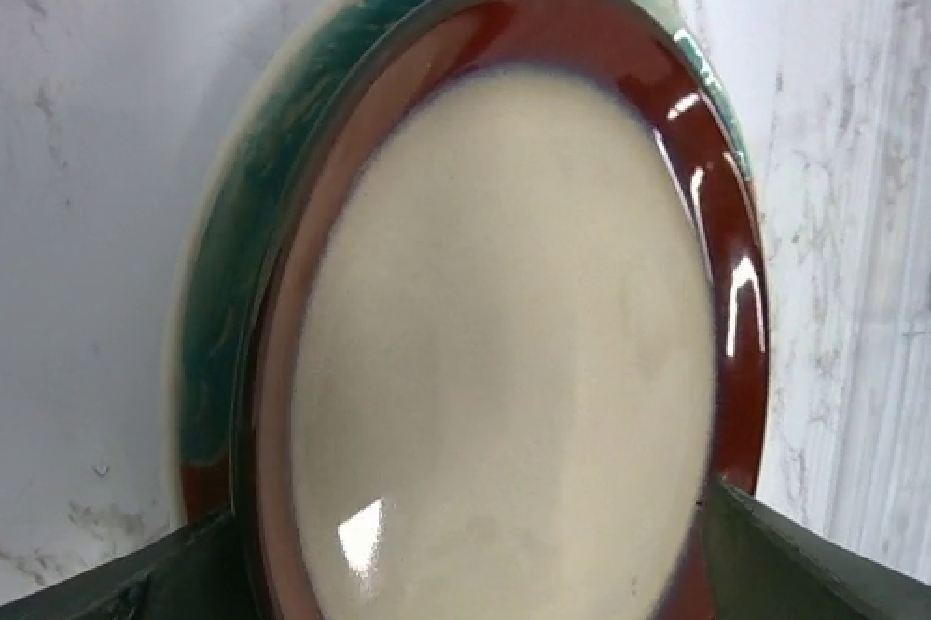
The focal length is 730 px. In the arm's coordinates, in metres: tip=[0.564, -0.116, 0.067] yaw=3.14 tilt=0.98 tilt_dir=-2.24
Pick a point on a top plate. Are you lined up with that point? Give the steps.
Top plate: at (504, 391)
Where the gripper would land, going straight down: (391, 471)
Error right in the picture ≈ 0.037 m
Error up in the picture ≈ 0.015 m
Picture right, in the arm's axes = (cos(yaw), sin(yaw)) = (cos(3.14), sin(3.14)) = (-1.000, 0.002)
Picture up, in the arm's axes = (-sin(yaw), cos(yaw)) = (-0.002, -1.000)
Move = error right × picture right + error up × picture up = 0.037 × (-1.000, 0.002) + 0.015 × (-0.002, -1.000) = (-0.037, -0.015) m
Target = tip + move = (0.564, -0.116) + (-0.037, -0.015) = (0.527, -0.131) m
Length of the move = √((-0.037)² + (-0.015)²) = 0.040 m
Lined up (within 0.02 m)? 0.040 ≥ 0.02, so no
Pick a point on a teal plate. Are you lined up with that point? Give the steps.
Teal plate: at (232, 294)
Where the gripper would land, going straight down: (391, 471)
Error right in the picture ≈ -0.044 m
Error up in the picture ≈ 0.042 m
Picture right, in the arm's axes = (cos(yaw), sin(yaw)) = (cos(3.14), sin(3.14)) = (-1.000, 0.002)
Picture up, in the arm's axes = (-sin(yaw), cos(yaw)) = (-0.002, -1.000)
Move = error right × picture right + error up × picture up = -0.044 × (-1.000, 0.002) + 0.042 × (-0.002, -1.000) = (0.044, -0.042) m
Target = tip + move = (0.564, -0.116) + (0.044, -0.042) = (0.608, -0.158) m
Length of the move = √(0.044² + (-0.042)²) = 0.061 m
Lined up (within 0.02 m)? 0.061 ≥ 0.02, so no
